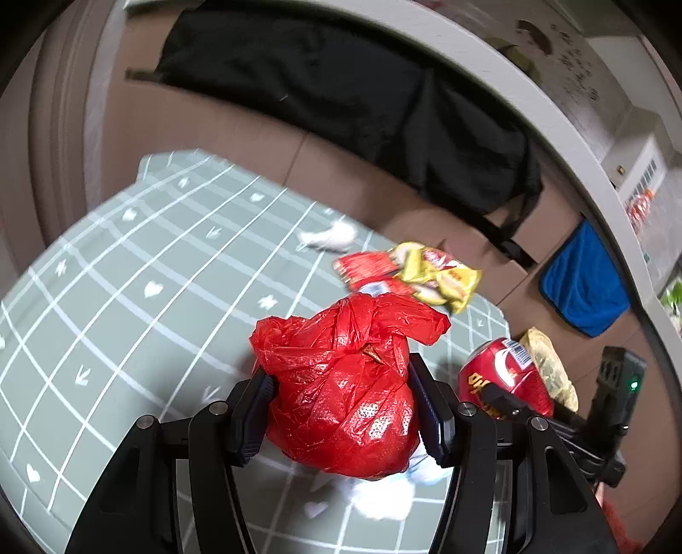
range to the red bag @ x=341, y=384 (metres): 0.088
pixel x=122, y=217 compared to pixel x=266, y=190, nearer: pixel x=122, y=217
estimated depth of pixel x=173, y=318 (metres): 0.175
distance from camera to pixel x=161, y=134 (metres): 0.335
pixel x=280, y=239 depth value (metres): 0.294
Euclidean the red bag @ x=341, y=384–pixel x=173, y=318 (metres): 0.159
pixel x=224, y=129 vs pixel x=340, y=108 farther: pixel x=224, y=129
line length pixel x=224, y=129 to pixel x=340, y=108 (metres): 0.193
